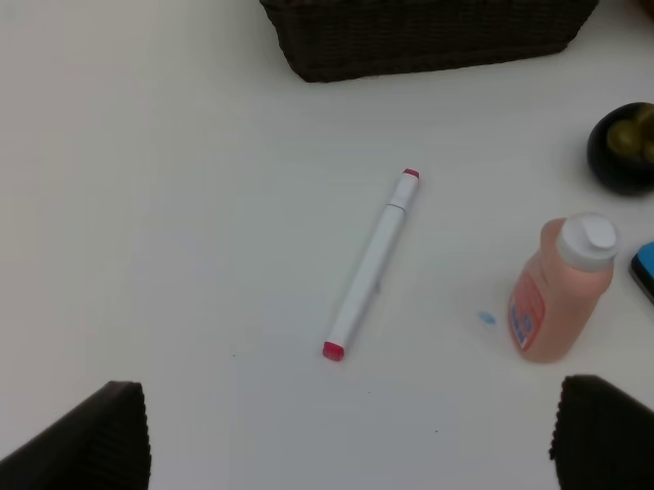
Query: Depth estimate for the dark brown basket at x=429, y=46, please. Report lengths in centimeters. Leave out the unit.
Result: 47.7
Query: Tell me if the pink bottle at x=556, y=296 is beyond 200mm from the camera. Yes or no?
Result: yes
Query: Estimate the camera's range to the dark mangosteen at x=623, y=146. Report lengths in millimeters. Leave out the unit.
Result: 412
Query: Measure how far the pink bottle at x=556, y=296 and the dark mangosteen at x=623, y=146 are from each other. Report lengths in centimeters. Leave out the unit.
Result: 15.0
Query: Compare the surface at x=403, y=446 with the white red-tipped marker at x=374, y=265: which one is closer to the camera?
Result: surface at x=403, y=446
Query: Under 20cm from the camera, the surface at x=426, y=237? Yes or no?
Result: no
